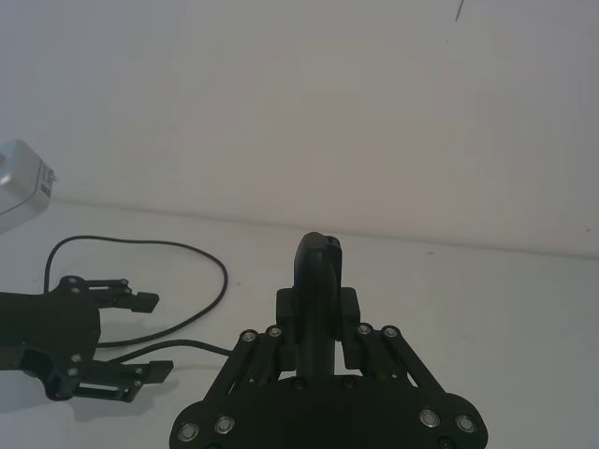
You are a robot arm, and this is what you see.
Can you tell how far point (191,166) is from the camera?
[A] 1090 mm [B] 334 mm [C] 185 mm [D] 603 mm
D

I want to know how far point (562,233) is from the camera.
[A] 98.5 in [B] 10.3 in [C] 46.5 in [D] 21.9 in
D

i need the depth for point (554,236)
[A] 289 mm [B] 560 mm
B

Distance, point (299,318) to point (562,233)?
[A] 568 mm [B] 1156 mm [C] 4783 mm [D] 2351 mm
A

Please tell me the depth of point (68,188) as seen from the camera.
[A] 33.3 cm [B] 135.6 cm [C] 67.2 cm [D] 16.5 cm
C

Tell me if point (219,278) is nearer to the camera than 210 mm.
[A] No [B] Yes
A

